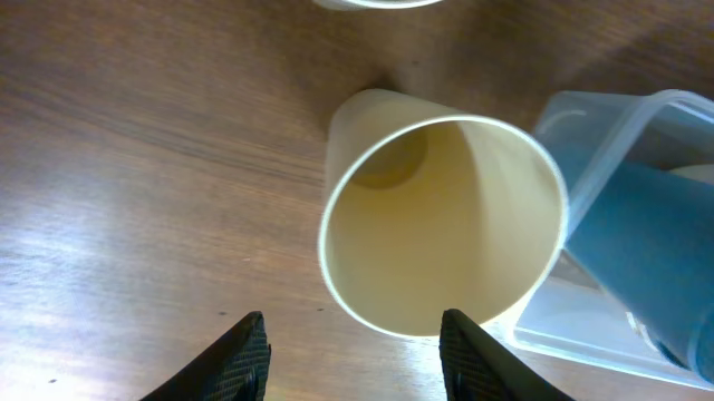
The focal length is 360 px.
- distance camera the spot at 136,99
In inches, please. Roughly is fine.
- 10 in or so.
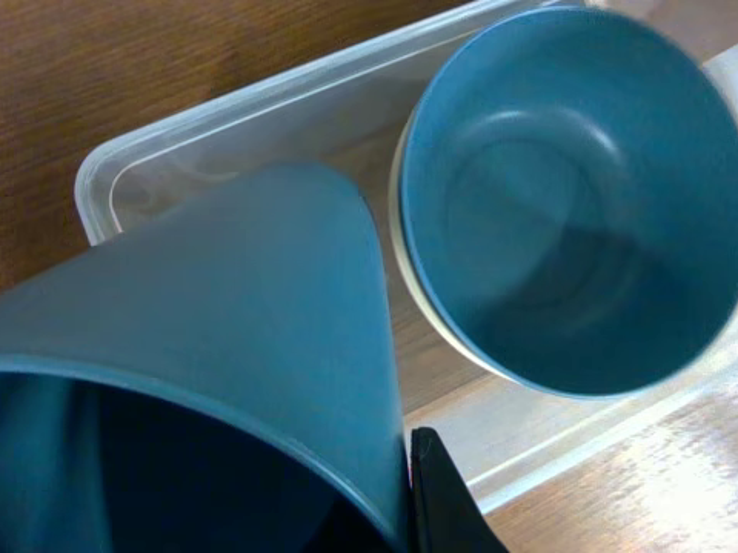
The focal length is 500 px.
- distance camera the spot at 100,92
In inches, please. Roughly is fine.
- 11 in or so.
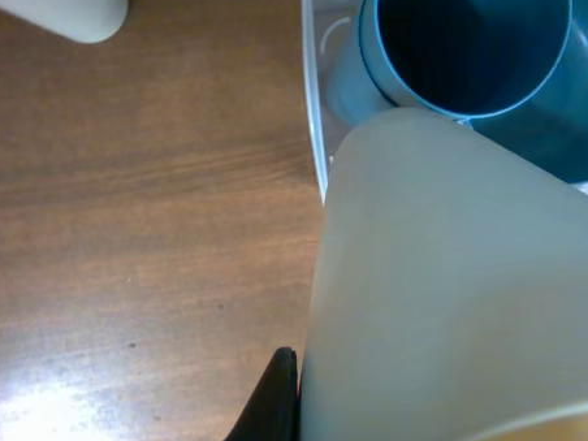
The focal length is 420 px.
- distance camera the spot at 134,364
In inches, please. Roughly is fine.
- 16 in or so.
